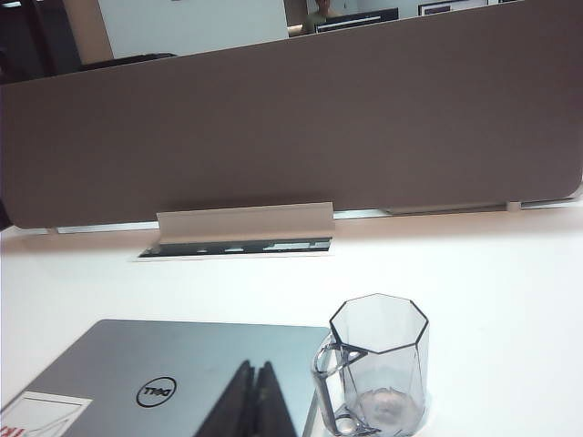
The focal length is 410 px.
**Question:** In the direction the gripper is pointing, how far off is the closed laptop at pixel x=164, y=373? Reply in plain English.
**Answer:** The axial distance from the jaws to the closed laptop at pixel x=164, y=373 is 22.6 cm.

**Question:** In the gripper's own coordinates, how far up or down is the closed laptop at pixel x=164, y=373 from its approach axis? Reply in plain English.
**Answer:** For the arm to point straight at the closed laptop at pixel x=164, y=373, its up/down shift in the gripper frame is 29.3 cm down.

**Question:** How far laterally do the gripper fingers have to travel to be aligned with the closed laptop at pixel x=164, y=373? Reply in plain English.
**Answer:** The side offset from the fingertips to the closed laptop at pixel x=164, y=373 works out to 13.7 cm left.

